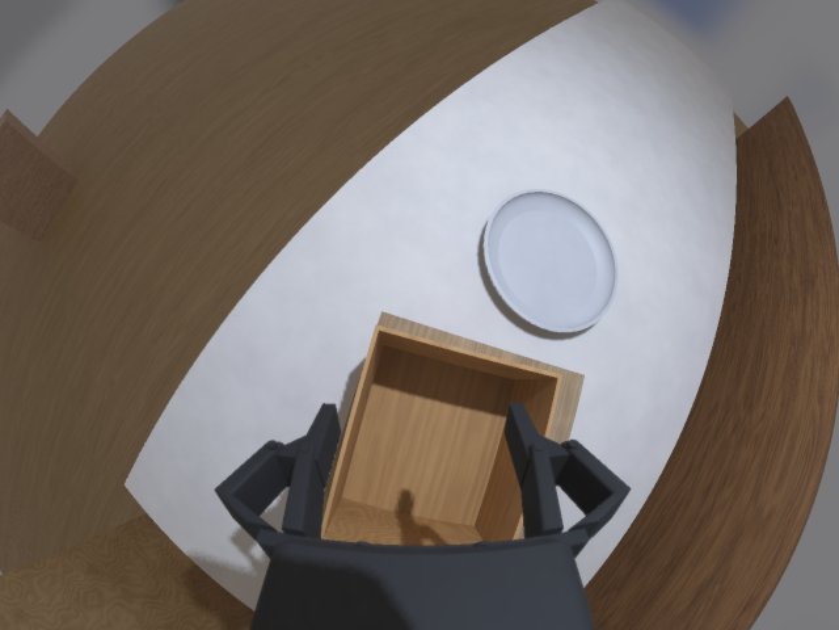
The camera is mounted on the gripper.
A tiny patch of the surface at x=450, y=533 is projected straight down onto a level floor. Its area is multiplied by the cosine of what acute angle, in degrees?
90 degrees.
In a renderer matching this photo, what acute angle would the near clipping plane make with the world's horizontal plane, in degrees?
12 degrees.
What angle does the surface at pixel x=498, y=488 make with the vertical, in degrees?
0 degrees.
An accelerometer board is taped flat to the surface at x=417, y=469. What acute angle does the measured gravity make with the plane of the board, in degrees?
90 degrees.
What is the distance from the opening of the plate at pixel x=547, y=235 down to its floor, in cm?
2 centimeters.
